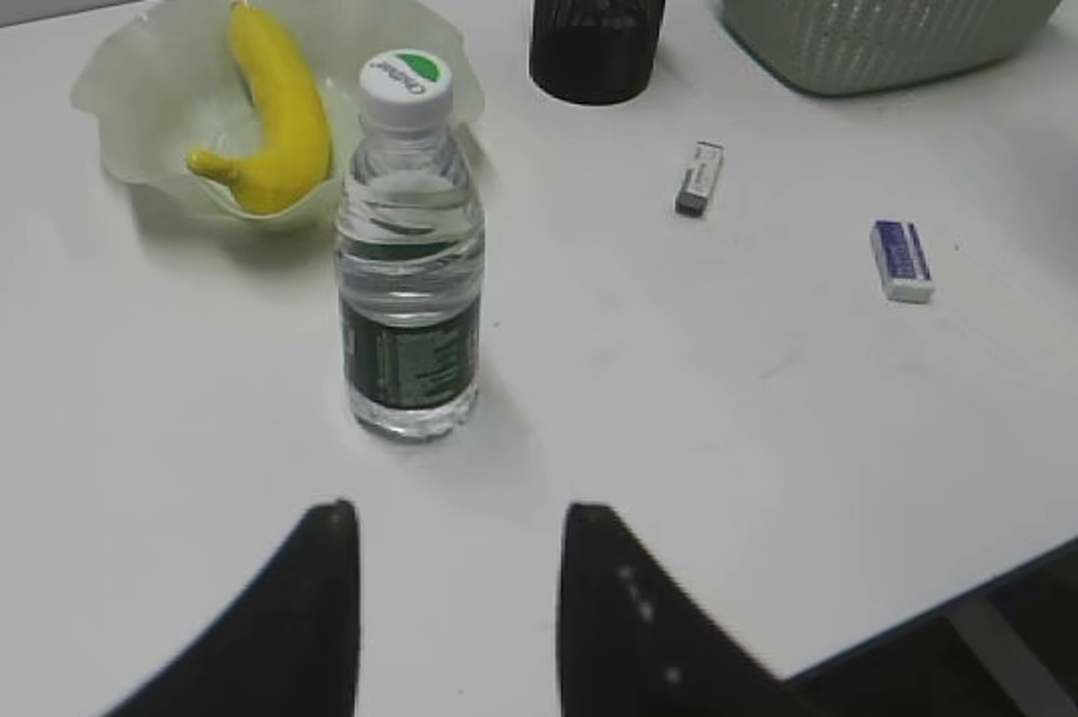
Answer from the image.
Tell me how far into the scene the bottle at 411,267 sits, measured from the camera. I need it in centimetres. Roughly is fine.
I'd say 35 cm.
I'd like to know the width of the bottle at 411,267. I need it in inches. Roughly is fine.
2 in or so.
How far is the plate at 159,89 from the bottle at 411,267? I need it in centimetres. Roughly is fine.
It's about 28 cm.
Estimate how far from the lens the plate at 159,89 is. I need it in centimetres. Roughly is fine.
Roughly 56 cm.
